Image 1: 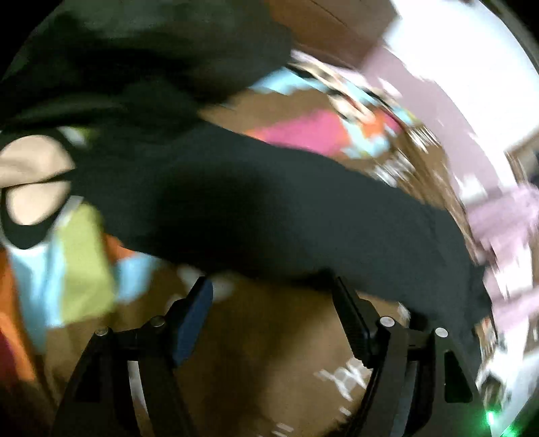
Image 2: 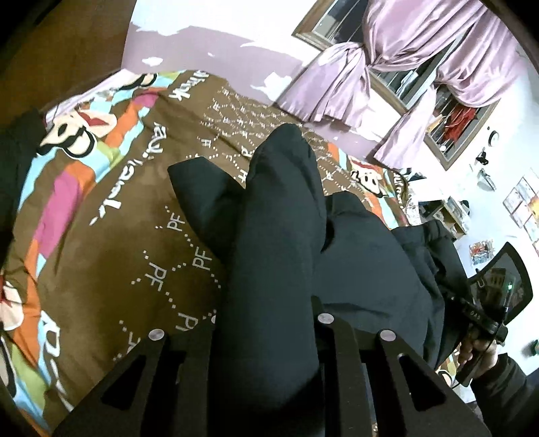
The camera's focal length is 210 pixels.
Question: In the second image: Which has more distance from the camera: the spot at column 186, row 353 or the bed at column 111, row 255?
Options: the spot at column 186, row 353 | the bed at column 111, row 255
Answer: the bed at column 111, row 255

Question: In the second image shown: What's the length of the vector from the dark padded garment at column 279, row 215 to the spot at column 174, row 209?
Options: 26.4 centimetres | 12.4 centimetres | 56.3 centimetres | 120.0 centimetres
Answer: 26.4 centimetres

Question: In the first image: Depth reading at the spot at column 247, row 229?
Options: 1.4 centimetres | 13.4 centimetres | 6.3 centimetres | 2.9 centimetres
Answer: 13.4 centimetres

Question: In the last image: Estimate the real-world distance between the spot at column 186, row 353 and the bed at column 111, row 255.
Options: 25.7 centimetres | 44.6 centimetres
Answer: 25.7 centimetres

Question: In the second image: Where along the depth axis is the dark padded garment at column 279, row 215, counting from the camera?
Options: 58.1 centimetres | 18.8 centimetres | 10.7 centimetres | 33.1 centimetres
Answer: 10.7 centimetres

